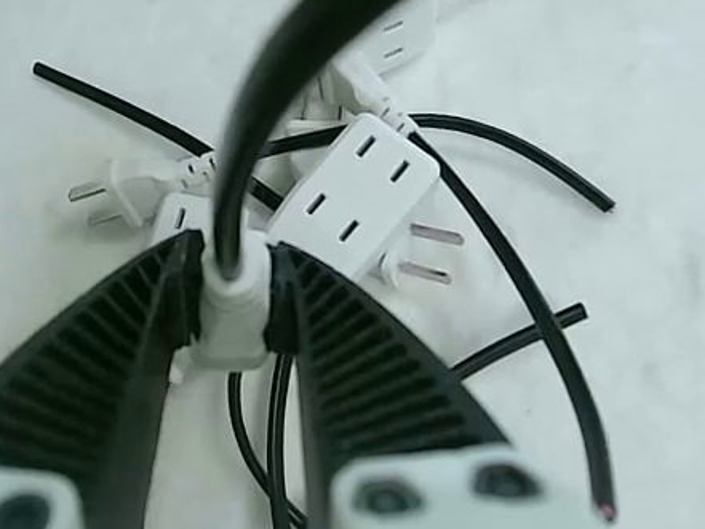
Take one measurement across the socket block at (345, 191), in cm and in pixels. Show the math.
Actual size ≈ 2.9 cm
Opposite edges: (314, 167), (398, 233)
Size in the image = √((398 - 314)² + (233 - 167)²) = 107 px
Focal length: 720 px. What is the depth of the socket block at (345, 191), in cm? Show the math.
Depth = focal length × actual size / size in the image = 720 × 2.9 / 107 = 19.5 cm
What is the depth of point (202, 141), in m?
0.258
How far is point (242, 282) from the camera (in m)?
0.119
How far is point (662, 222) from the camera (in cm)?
21.7
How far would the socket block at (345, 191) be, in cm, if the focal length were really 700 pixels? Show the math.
Depth = focal length × actual size / size in the image = 700 × 2.9 / 107 = 19.0 cm
